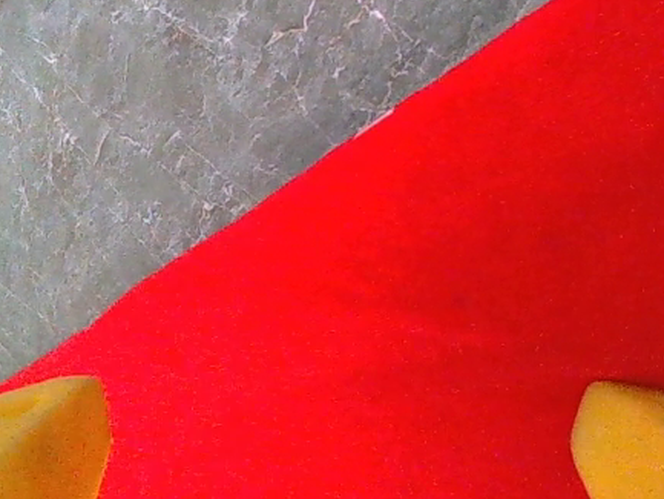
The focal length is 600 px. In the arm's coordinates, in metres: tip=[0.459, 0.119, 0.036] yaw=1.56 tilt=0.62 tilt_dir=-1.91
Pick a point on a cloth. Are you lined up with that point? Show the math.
Cloth: pixel (494, 275)
Going straight down, the gripper lands at: (394, 361)
Offset right in the picture ≈ 0.017 m
Offset up in the picture ≈ 0.020 m
Picture right, in the arm's axes = (cos(yaw), sin(yaw)) = (cos(1.56), sin(1.56)) = (0.011, 1.000)
Picture up, in the arm's axes = (-sin(yaw), cos(yaw)) = (-1.000, 0.011)
Move = offset right * picture right + offset up * picture up = 0.017 * (0.011, 1.000) + 0.020 * (-1.000, 0.011) = (-0.020, 0.017) m
Target = tip + move = (0.459, 0.119) + (-0.020, 0.017) = (0.439, 0.136) m
Distance to move = sqrt((-0.020)^2 + 0.017^2) = 0.026 m
Lined up (within 0.02 m)? 0.026 >= 0.02, so no
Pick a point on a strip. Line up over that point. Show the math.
Strip: pixel (494, 229)
Going straight down, the gripper lands at: (394, 361)
Offset right in the picture ≈ 0.017 m
Offset up in the picture ≈ 0.027 m
Picture right, in the arm's axes = (cos(yaw), sin(yaw)) = (cos(1.56), sin(1.56)) = (0.011, 1.000)
Picture up, in the arm's axes = (-sin(yaw), cos(yaw)) = (-1.000, 0.011)
Move = offset right * picture right + offset up * picture up = 0.017 * (0.011, 1.000) + 0.027 * (-1.000, 0.011) = (-0.027, 0.017) m
Target = tip + move = (0.459, 0.119) + (-0.027, 0.017) = (0.432, 0.136) m
Distance to move = sqrt((-0.027)^2 + 0.017^2) = 0.032 m
Lined up to begin with (within 0.02 m)? 0.032 >= 0.02, so no
